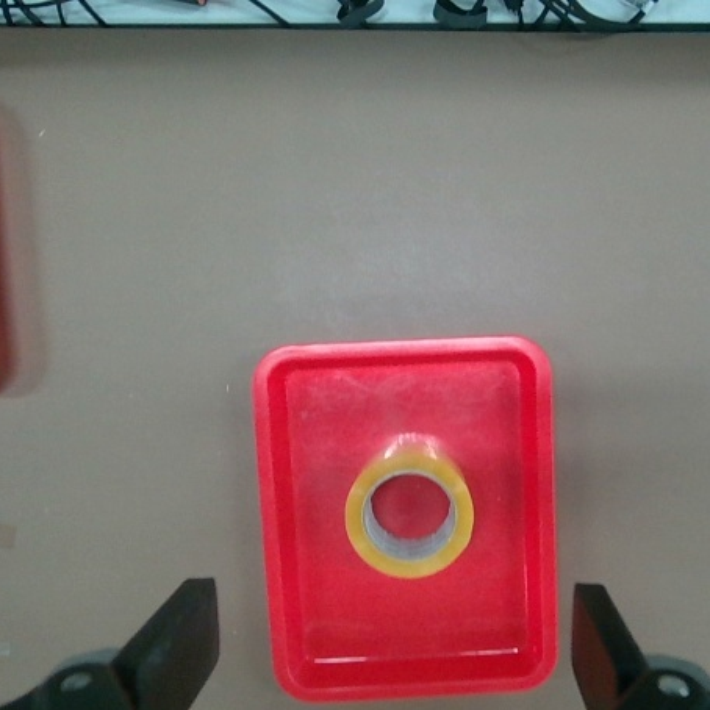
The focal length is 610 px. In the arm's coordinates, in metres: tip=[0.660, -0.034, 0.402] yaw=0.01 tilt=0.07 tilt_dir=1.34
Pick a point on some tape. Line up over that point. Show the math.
Tape: at (396, 555)
Spot straight below the gripper: (418, 419)
Gap right in the picture ≈ -0.020 m
Gap up in the picture ≈ -0.116 m
Picture right, in the arm's axes = (cos(yaw), sin(yaw)) = (cos(0.01), sin(0.01)) = (1.000, 0.010)
Picture up, in the arm's axes = (-sin(yaw), cos(yaw)) = (-0.010, 1.000)
Move = gap right * picture right + gap up * picture up = -0.020 * (1.000, 0.010) + (-0.116) * (-0.010, 1.000) = (-0.019, -0.116) m
Goal = tip + move = (0.660, -0.034) + (-0.019, -0.116) = (0.641, -0.150) m
Distance to move = sqrt((-0.019)^2 + (-0.116)^2) = 0.118 m
Lined up before the move (within 0.02 m)? 0.118 >= 0.02, so no
